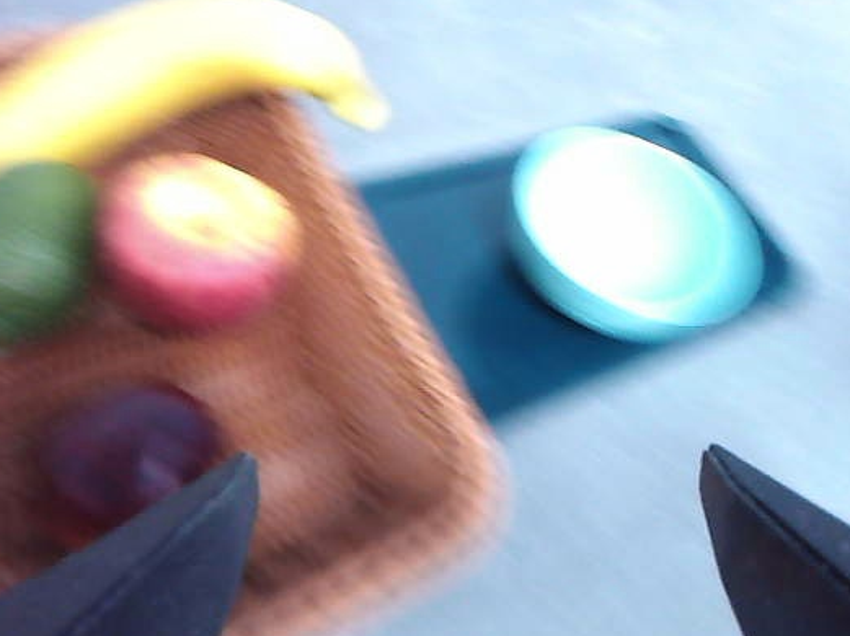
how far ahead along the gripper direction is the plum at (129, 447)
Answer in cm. Approximately 10.4 cm
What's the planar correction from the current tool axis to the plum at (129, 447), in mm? Left by 115 mm, down by 61 mm
